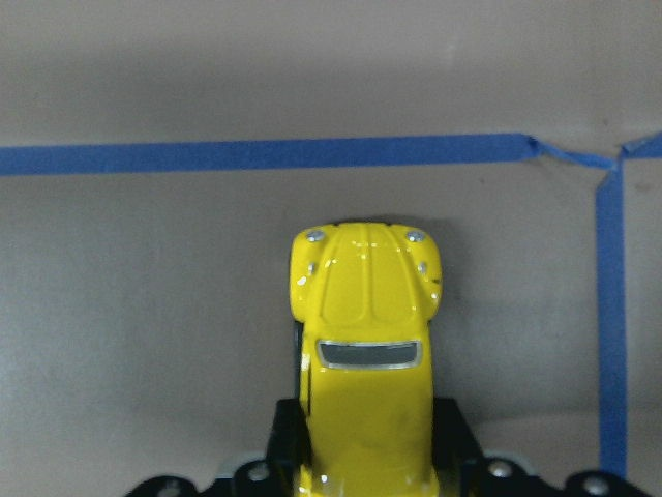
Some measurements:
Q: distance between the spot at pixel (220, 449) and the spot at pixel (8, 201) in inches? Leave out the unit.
4.6
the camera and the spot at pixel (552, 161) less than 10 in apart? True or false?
true
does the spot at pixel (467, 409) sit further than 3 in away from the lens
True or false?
true
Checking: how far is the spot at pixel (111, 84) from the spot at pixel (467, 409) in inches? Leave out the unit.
6.8
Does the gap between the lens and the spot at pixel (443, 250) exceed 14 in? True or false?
false
